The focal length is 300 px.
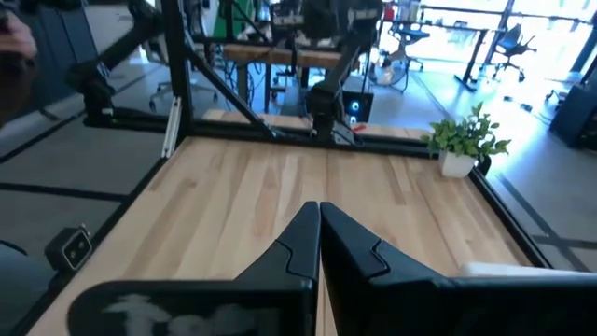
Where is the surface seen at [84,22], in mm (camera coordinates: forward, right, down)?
(3130, -2209, -1495)

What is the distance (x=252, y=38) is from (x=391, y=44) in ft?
10.22

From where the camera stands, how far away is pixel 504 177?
235.9cm

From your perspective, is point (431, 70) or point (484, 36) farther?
point (431, 70)

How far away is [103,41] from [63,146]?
5.429ft

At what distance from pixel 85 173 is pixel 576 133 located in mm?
4184

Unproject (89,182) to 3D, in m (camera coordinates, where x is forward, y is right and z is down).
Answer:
(1.990, -1.370, 0.105)

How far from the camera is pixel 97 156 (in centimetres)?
225.3

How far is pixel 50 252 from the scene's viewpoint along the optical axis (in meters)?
0.41

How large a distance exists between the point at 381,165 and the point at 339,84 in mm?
224

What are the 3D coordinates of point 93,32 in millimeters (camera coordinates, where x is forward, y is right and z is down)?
(3255, -2196, -1453)

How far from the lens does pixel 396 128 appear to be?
3.070 feet

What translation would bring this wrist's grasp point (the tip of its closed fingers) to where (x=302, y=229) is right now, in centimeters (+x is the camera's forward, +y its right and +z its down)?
(-2.8, -0.9, -0.2)

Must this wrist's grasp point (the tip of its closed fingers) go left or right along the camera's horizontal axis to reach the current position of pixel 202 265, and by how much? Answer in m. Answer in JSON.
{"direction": "left", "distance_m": 0.157}

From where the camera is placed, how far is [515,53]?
4152 mm

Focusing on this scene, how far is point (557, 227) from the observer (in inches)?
74.59

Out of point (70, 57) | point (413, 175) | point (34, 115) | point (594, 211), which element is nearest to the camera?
point (413, 175)

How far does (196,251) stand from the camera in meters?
0.49

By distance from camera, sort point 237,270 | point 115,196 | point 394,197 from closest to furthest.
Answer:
point 237,270 < point 394,197 < point 115,196

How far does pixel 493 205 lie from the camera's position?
0.64 meters

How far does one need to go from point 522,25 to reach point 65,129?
5.43m

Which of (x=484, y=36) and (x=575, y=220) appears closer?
(x=575, y=220)

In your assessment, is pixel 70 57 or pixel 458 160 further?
pixel 70 57

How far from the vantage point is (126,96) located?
3.16m

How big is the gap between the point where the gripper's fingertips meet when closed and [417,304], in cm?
6.9

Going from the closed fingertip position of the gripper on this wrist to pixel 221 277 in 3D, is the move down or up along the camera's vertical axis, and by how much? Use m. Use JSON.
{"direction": "down", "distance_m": 0.147}

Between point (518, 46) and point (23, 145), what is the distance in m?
5.64
